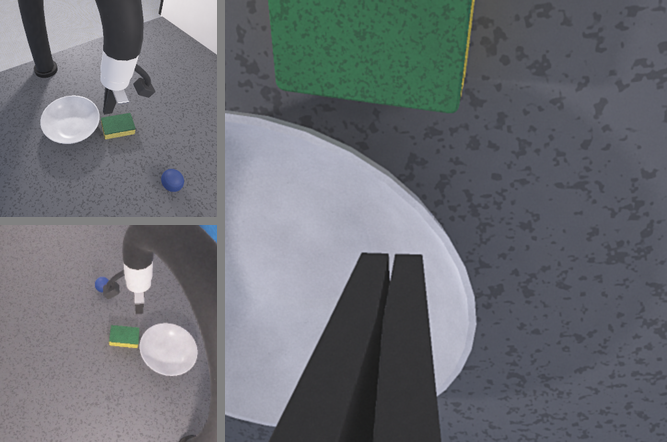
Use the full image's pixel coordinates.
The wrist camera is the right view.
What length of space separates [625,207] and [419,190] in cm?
9.0

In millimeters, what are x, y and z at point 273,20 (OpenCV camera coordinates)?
(-54, -62, 176)

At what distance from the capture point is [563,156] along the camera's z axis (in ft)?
0.760

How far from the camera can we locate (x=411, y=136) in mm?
234

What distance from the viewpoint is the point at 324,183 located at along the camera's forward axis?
0.811 feet

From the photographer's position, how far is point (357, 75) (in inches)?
7.27

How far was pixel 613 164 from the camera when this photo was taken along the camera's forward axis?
232mm

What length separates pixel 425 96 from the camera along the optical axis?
18.6 centimetres

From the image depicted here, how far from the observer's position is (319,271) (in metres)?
0.280

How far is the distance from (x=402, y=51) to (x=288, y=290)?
0.159m

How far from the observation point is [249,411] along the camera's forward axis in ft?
0.954

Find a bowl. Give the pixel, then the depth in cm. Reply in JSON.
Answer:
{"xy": [278, 256], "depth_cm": 27.7}

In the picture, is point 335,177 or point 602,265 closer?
point 335,177

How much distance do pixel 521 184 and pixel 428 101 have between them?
0.071m

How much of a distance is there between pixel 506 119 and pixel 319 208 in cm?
9.4

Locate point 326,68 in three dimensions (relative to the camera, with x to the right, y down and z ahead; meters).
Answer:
(-0.039, -0.050, 0.184)

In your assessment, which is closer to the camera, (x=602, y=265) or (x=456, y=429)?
(x=602, y=265)

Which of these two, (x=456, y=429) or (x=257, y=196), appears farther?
(x=456, y=429)
